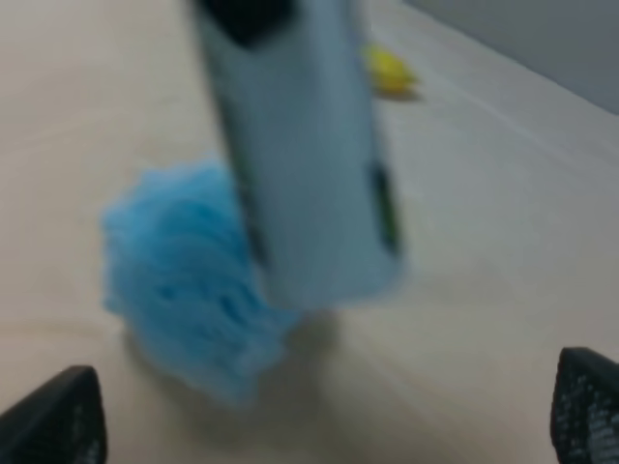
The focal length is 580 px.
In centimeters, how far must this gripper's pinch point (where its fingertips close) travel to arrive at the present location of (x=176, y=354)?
24.4

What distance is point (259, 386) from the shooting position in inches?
15.50

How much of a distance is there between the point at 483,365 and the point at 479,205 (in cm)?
14.1

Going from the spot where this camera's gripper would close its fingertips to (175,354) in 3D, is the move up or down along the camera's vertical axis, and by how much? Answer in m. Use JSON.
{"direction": "down", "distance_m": 0.040}

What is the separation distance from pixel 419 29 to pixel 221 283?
0.41 metres

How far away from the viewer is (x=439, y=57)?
589mm

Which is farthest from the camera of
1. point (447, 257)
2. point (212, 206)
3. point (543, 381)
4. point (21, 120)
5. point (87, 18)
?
point (87, 18)

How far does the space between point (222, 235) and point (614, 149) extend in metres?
0.38

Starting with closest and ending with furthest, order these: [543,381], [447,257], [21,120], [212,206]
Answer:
[212,206] < [543,381] < [447,257] < [21,120]

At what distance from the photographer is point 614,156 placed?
524mm

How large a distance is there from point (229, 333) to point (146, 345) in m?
0.06

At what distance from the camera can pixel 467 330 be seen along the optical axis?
0.42 m

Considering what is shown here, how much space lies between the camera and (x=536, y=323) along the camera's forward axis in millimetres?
429

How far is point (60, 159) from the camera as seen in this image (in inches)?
19.62

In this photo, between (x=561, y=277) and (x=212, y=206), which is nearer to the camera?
(x=212, y=206)

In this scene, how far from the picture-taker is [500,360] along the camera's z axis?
1.351 feet

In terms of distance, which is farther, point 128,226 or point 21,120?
point 21,120

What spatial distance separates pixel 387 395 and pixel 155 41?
16.24 inches

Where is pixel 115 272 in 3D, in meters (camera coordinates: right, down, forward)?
(-0.115, 0.022, 0.352)

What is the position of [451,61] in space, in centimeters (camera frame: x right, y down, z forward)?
(14.4, -17.4, 58.6)

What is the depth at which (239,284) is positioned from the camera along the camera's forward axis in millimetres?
333

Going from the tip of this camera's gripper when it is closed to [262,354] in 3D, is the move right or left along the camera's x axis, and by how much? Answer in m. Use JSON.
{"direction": "left", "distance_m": 0.031}

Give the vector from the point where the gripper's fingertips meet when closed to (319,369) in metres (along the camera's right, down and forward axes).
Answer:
(0.004, 0.062, 0.282)

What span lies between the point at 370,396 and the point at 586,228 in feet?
0.76

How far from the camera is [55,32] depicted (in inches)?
23.11

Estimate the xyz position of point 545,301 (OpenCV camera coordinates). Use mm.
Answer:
(178, 49, 439)

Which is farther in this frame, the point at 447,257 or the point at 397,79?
the point at 397,79
